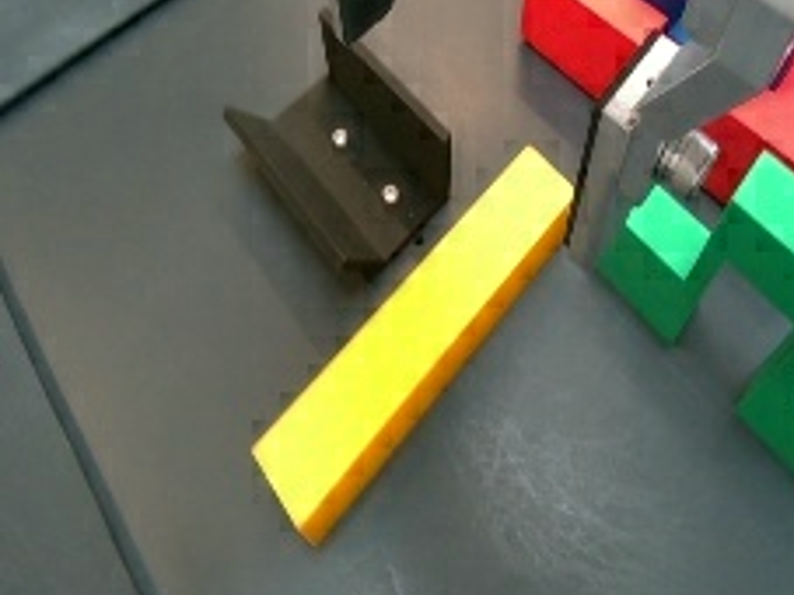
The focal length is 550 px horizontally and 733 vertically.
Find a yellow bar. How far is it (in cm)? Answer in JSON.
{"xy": [323, 449], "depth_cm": 25.4}
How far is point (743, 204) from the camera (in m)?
0.236
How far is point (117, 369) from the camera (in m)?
0.310
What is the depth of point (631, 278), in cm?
31.6
